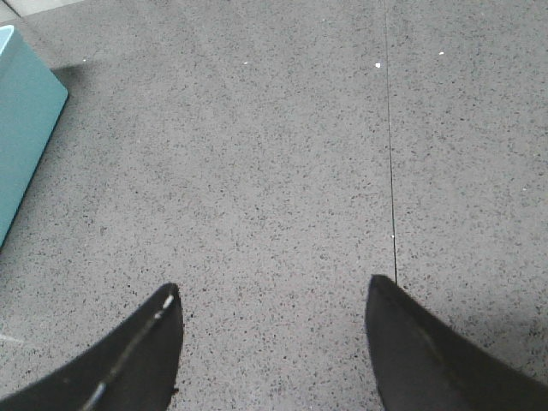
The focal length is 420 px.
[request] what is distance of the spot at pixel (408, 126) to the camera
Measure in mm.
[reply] 378
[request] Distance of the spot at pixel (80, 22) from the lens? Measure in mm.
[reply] 643
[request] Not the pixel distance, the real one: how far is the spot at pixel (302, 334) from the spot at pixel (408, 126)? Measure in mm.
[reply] 203
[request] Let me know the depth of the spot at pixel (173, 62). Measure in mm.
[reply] 527
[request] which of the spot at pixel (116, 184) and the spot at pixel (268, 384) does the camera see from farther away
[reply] spot at pixel (116, 184)
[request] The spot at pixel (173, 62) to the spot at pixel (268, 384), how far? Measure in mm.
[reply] 392
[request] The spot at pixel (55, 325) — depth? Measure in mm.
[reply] 392
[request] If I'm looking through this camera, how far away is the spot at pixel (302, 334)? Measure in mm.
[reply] 320
